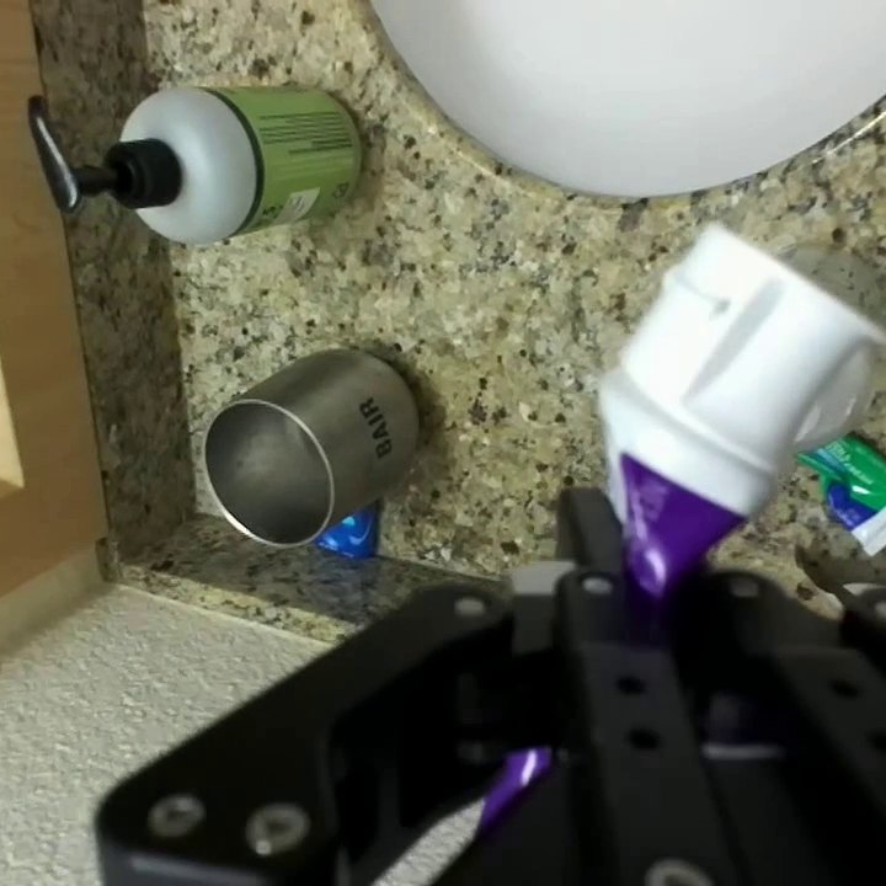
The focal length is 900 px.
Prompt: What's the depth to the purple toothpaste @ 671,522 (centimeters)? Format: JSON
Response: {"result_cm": 12.8}

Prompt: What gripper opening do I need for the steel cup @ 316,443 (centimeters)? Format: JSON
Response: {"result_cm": 8.0}

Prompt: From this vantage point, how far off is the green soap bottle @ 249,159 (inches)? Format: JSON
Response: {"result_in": 15.5}

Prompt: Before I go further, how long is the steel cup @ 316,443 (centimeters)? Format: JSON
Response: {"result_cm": 12.1}

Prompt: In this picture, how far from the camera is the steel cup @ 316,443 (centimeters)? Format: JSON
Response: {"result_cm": 42.6}

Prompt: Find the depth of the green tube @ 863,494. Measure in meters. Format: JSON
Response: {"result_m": 0.421}

